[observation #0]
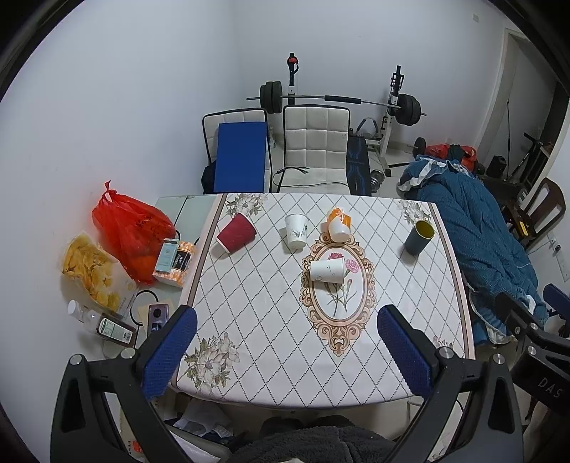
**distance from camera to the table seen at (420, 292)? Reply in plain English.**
That's 54.0 centimetres.

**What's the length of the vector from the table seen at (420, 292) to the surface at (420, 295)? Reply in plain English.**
Estimated: 1.0 centimetres.

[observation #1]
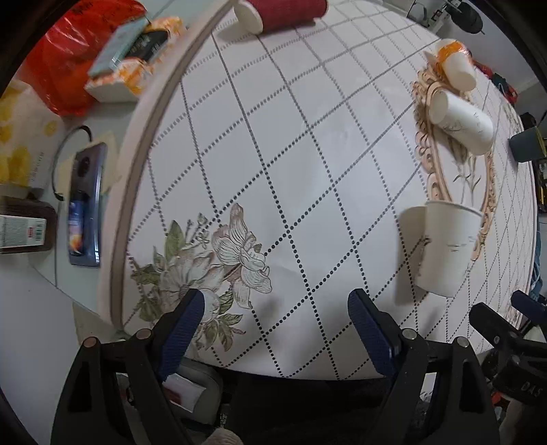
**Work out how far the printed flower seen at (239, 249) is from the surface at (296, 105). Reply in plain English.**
I'd say 15.8 centimetres.

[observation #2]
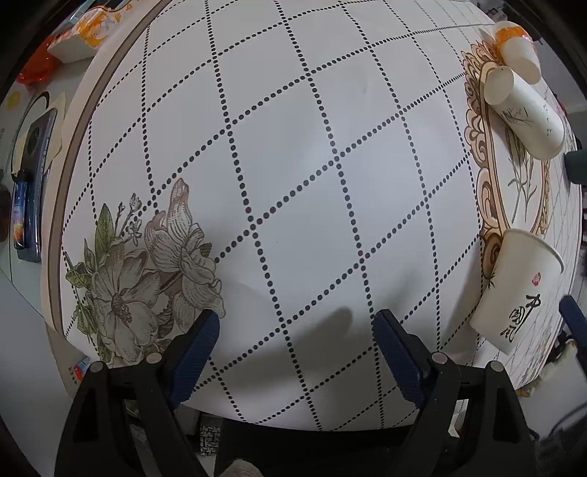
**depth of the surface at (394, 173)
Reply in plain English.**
I'd say 12.5 centimetres.

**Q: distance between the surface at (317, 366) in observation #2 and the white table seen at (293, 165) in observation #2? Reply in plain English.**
I'd say 12.8 centimetres.

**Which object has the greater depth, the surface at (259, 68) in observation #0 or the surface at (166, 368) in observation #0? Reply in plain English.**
The surface at (259, 68) in observation #0.

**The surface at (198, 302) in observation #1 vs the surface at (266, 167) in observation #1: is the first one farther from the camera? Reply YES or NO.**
NO

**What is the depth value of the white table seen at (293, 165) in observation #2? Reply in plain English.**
Roughly 11.9 centimetres.

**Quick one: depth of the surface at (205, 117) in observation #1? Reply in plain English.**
It's 18.8 centimetres away.

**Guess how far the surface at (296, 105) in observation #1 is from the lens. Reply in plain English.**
Approximately 19.1 centimetres.

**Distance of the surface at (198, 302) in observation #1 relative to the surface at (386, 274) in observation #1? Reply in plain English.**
Best guess: 17.9 centimetres.

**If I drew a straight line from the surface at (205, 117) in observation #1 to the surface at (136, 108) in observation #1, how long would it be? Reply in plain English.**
They're about 10.1 centimetres apart.

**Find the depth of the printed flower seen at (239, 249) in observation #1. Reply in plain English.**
It's roughly 18.7 centimetres from the lens.

